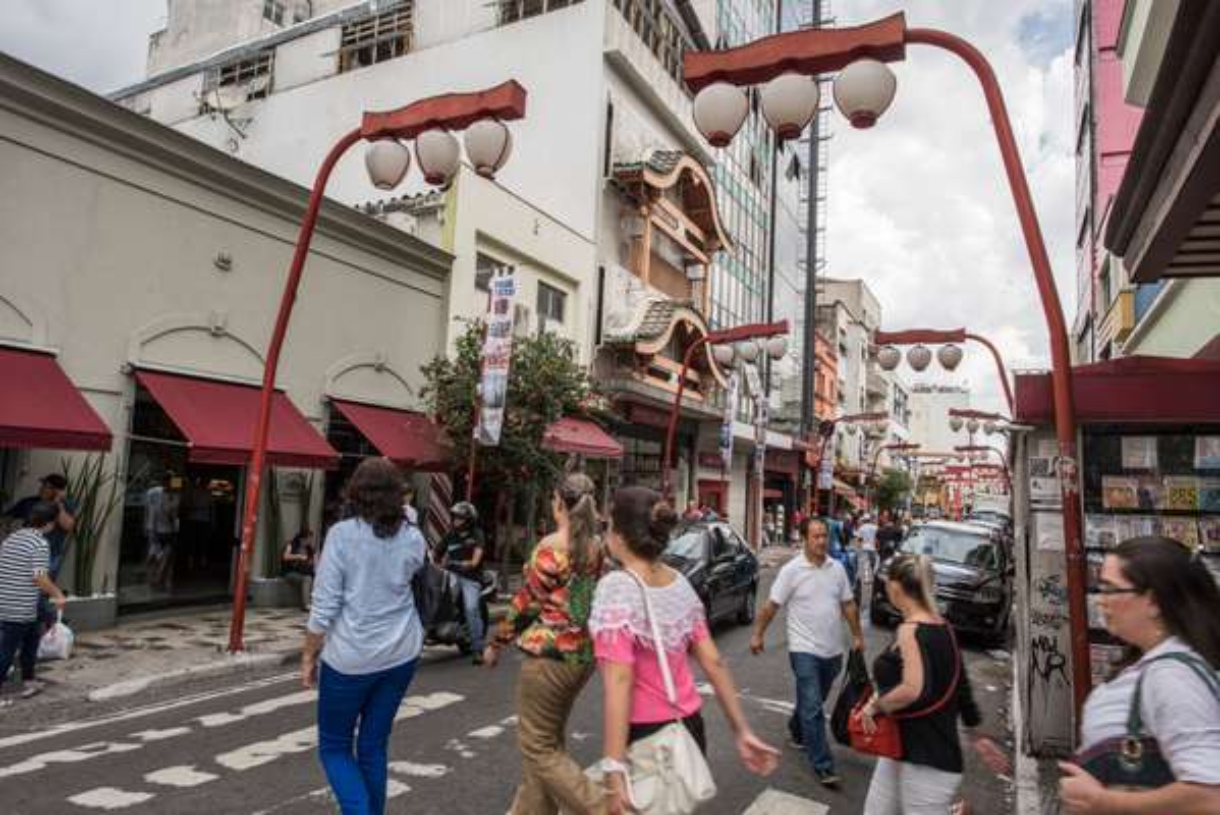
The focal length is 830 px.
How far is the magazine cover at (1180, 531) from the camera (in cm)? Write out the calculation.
Endpoints: (1161, 533), (1200, 533)
Physical size ≈ 28.0 cm
Size in pixels = 1200 - 1161 = 39 px
Depth = focal length * physical size / size in pixels = 830 * 28.0 / 39 = 595.9 cm
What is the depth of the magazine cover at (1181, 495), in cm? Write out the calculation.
Endpoints: (1163, 493), (1199, 493)
Physical size ≈ 25.8 cm
Size in pixels = 1199 - 1163 = 36 px
Depth = focal length * physical size / size in pixels = 830 * 25.8 / 36 = 594.8 cm
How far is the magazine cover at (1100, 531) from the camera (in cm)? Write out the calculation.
Endpoints: (1102, 513), (1102, 548)
Physical size ≈ 26.2 cm
Size in pixels = 548 - 513 = 35 px
Depth = focal length * physical size / size in pixels = 830 * 26.2 / 35 = 621.3 cm
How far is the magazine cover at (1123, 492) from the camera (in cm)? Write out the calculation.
Endpoints: (1101, 492), (1138, 492)
Physical size ≈ 27.2 cm
Size in pixels = 1138 - 1101 = 37 px
Depth = focal length * physical size / size in pixels = 830 * 27.2 / 37 = 610.2 cm
